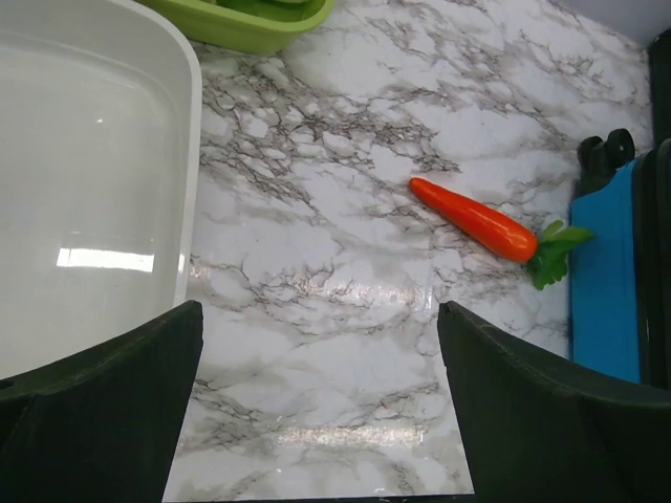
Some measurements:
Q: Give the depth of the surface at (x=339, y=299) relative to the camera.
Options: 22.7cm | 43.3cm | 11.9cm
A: 43.3cm
